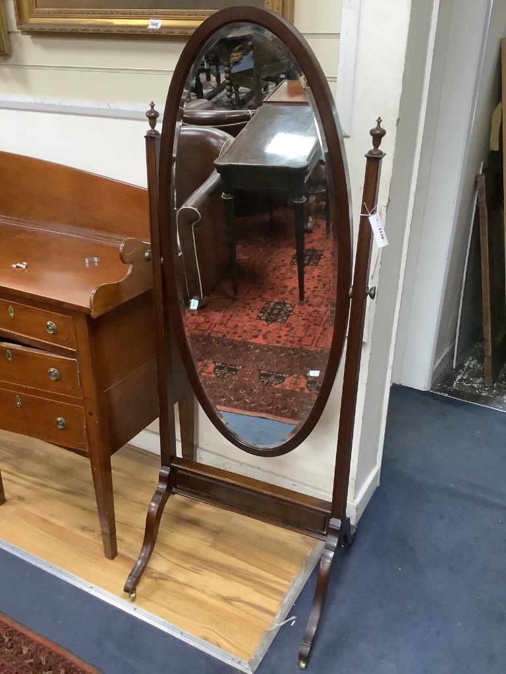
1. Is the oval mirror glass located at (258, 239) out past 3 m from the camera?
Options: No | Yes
No
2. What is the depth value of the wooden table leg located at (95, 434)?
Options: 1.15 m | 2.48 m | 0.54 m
2.48 m
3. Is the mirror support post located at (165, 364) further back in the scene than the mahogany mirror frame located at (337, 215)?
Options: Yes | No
Yes
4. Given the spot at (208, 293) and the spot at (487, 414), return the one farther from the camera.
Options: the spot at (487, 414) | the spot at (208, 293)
the spot at (487, 414)
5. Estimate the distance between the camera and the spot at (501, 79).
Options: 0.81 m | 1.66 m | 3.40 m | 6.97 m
3.40 m
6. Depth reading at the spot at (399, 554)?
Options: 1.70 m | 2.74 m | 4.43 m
2.74 m
